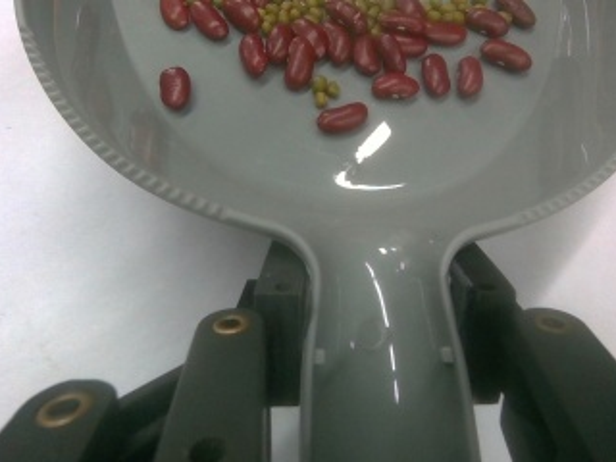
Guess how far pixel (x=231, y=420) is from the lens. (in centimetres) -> The camera is 5.1 cm from pixel (x=231, y=420).
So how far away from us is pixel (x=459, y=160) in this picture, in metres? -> Roughly 0.109 m from the viewpoint.
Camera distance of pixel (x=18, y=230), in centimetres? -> Pixel (x=18, y=230) sits about 14.3 cm away.
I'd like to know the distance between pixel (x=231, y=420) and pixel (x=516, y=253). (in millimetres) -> 126 mm or so.
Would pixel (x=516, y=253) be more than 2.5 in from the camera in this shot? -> yep
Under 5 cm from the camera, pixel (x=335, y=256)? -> nope
